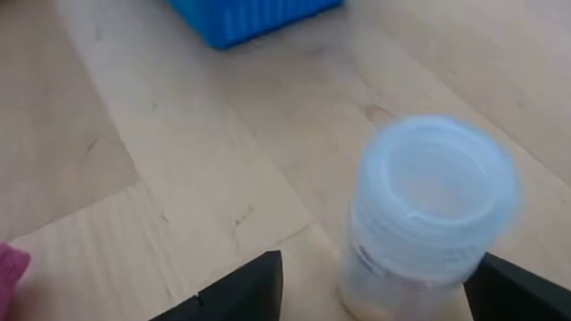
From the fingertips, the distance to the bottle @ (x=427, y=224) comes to 4cm.
